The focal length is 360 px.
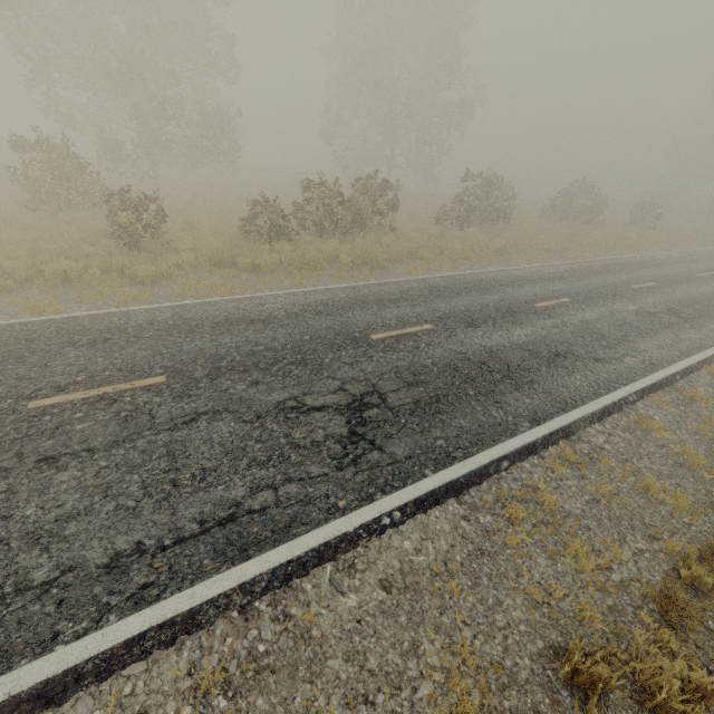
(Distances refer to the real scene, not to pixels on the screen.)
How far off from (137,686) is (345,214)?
16.3 metres

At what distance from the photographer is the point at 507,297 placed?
36.6 ft

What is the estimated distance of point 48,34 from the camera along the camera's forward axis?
20.8 metres

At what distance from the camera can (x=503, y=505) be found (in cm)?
461

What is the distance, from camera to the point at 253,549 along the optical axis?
3.69 metres

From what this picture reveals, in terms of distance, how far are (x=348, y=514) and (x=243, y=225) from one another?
13.4 metres

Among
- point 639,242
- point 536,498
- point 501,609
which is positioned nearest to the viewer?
point 501,609

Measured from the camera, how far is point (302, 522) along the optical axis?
400 centimetres

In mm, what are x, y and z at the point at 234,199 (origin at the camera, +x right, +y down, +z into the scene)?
(-8352, -10792, 24406)

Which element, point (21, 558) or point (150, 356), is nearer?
point (21, 558)

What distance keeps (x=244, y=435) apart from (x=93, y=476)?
1.75 m

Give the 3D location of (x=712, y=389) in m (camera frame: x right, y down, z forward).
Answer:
(7.72, 0.72, 7.76)

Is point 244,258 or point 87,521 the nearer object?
point 87,521

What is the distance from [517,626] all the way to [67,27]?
113 feet

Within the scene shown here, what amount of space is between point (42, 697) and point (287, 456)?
280cm

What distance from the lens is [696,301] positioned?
41.3ft

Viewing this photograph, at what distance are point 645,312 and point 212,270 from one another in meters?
13.8

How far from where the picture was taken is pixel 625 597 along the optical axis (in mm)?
3762

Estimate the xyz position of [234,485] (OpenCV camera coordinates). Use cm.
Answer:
(-147, 155, 429)

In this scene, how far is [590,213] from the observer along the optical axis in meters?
28.7

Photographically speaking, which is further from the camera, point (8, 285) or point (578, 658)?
point (8, 285)

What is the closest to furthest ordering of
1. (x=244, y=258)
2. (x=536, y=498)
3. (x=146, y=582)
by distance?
(x=146, y=582)
(x=536, y=498)
(x=244, y=258)

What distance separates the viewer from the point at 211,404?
5.47m
